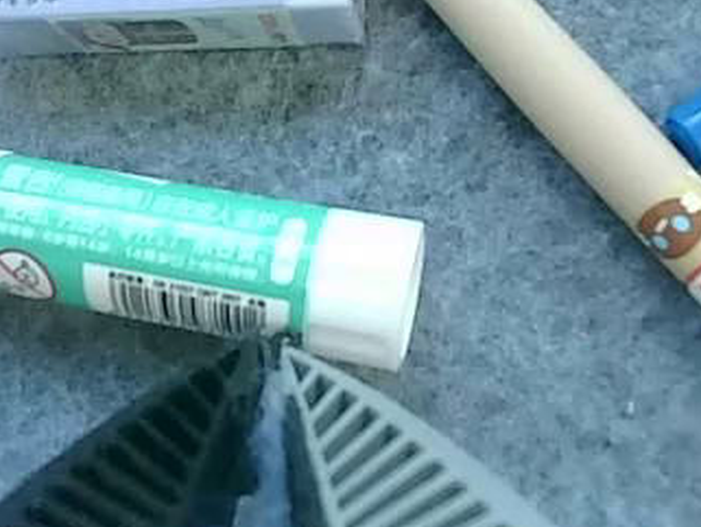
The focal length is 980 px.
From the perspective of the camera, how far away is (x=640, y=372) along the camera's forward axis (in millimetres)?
135

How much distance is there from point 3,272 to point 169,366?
27mm

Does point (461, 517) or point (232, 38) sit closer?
point (461, 517)

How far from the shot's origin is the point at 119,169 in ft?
0.481

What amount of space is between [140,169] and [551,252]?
6.1cm

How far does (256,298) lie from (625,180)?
5.0 cm

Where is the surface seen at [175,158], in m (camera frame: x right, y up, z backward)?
(-0.026, 0.016, -0.146)

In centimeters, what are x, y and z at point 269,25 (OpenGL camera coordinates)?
(-1.1, 3.3, -13.5)

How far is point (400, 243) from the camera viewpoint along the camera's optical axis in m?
0.125

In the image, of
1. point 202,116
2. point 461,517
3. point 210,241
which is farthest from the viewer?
point 202,116

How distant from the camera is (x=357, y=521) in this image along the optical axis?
0.324 ft

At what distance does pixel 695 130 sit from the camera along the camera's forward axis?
5.16 inches

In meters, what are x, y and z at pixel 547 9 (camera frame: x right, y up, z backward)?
(0.028, 0.036, -0.140)

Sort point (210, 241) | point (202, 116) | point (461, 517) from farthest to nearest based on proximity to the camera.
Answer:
1. point (202, 116)
2. point (210, 241)
3. point (461, 517)

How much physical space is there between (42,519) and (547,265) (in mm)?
75

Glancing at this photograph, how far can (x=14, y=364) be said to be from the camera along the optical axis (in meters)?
0.146

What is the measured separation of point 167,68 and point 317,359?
51mm

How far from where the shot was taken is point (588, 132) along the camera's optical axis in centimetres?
13.1

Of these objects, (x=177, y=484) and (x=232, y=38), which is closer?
(x=177, y=484)

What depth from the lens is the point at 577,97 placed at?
0.432 feet

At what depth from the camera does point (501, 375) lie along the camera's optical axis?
0.138m

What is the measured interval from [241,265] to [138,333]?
0.091ft

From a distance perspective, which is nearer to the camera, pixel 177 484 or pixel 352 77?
pixel 177 484
